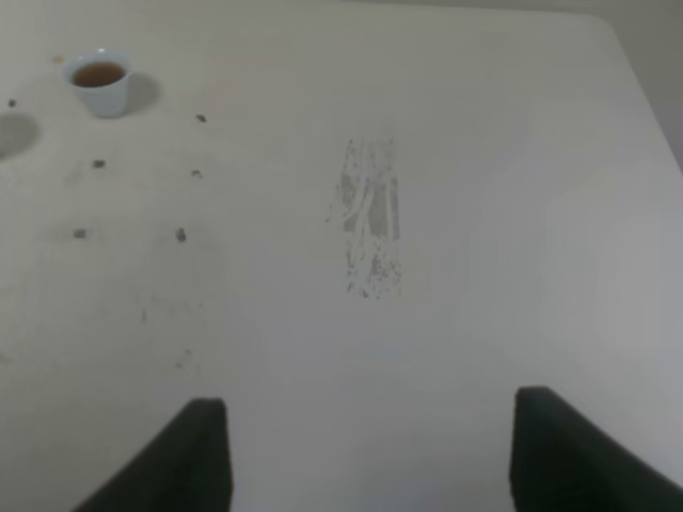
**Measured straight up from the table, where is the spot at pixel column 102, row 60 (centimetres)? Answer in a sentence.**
It's 3.4 centimetres up.

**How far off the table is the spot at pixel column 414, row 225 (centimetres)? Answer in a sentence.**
It's 0.0 centimetres up.

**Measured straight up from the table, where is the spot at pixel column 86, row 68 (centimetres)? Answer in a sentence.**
It's 3.1 centimetres up.

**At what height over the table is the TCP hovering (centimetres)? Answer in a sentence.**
The drop is 24.3 centimetres.

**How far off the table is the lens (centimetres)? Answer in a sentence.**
It's 35.3 centimetres up.

